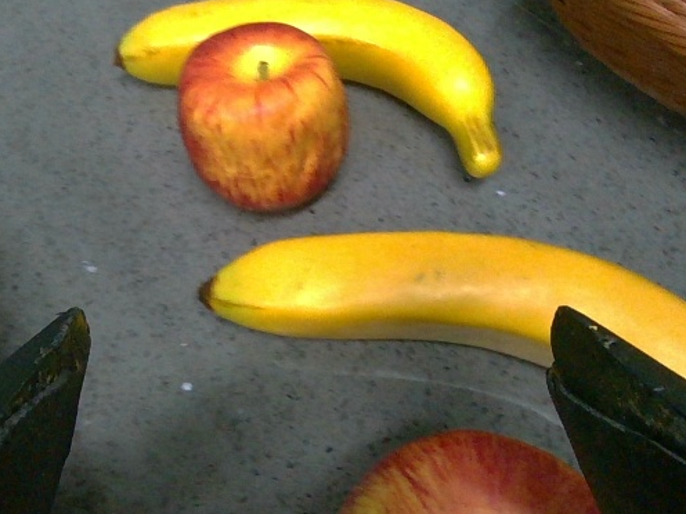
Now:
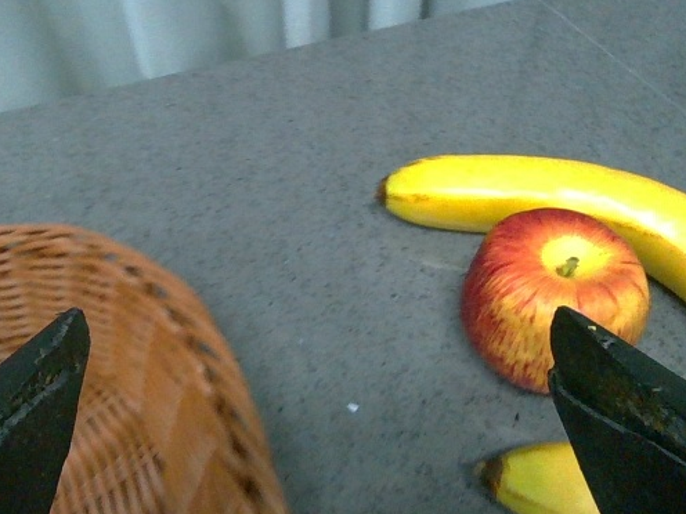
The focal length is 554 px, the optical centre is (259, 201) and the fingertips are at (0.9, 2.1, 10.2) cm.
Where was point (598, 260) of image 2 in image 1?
[285, 60]
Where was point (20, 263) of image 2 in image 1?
out of view
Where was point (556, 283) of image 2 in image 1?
[240, 88]
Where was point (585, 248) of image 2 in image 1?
[275, 51]
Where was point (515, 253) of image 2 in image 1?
[204, 68]
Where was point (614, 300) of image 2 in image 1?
[292, 91]
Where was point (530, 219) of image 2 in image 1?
[224, 36]
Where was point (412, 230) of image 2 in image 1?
[162, 92]
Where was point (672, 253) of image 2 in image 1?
[386, 58]
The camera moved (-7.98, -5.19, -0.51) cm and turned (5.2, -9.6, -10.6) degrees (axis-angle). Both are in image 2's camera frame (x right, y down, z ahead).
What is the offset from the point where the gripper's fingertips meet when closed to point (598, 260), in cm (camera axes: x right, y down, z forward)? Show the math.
Same point in image 1: (285, 60)
Lens distortion: small
Without the rotation = (285, 60) rotated by (-5.2, 9.6, 10.6) degrees = (399, 125)
Disparity in x = 399 − 598 = -199 px
Pixels from centre = 399 − 259 = 140 px
Depth = (focal length × move right − pixels from centre × move ahead) ÷ disparity = (554 × (-7.98) − 140 × (-0.51)) ÷ (-199) = (-4420.92 − (-71.4)) ÷ (-199) = -4349.52 ÷ (-199) = 21.9 cm
Right of the camera = (x − centre x) × depth ÷ focal length = (598 − 259) × 21.9 ÷ 554 = 13.4 cm
Down from the camera = (y − centre y) × depth ÷ focal length = (260 − 201) × 21.9 ÷ 554 = 2.3 cm
From the fingertips = (right, down, depth) − fingertips = (13.4, 2.3, 21.9) − (0.9, 2.1, 10.2) = (12.5, 0.2, 11.7) cm
Between the fingers? no
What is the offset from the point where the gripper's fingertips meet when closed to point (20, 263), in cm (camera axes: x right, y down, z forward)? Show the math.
Same point in image 1: out of view, so can't triangulate
Depth by eye ≈ 24.2 cm
Right of the camera ≈ -10.6 cm
Down from the camera ≈ 2.7 cm
From the fingertips = (right, down, depth) − fingertips = (-10.6, 2.7, 24.2) − (0.9, 2.1, 10.2) = (-11.5, 0.6, 14.0) cm
Between the fingers? no
